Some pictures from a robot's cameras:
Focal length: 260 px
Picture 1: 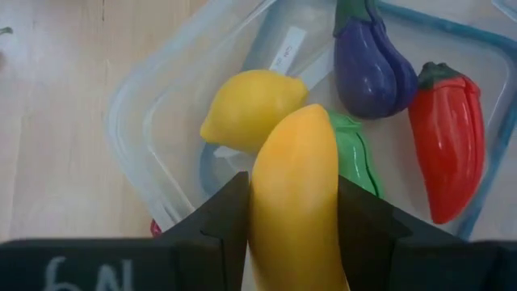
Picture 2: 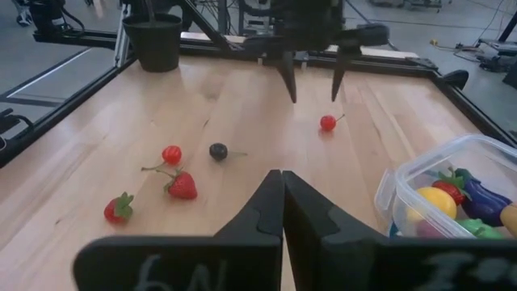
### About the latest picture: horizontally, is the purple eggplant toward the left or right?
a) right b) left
a

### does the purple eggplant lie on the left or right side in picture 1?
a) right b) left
a

